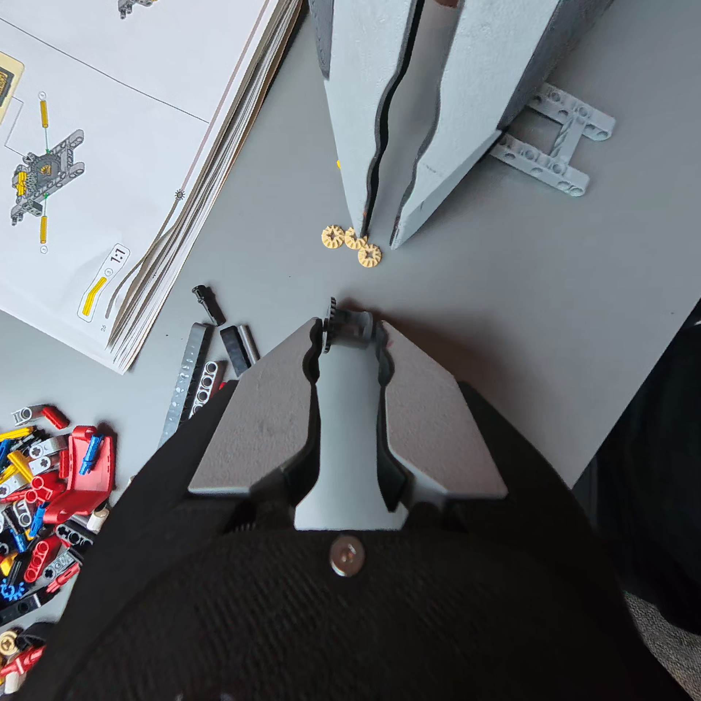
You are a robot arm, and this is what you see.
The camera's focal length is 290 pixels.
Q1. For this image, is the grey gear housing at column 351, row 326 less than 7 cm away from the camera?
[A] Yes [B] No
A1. B

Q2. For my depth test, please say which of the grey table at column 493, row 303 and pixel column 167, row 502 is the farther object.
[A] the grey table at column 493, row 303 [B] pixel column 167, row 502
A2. A

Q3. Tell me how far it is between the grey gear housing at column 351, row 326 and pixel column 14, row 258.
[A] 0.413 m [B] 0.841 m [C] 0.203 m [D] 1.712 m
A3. C

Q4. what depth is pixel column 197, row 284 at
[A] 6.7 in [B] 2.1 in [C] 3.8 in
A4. A

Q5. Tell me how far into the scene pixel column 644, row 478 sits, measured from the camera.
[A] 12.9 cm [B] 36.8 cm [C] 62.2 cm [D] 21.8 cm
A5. D

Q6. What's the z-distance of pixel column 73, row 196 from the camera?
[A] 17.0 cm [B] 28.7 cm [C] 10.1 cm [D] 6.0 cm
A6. A

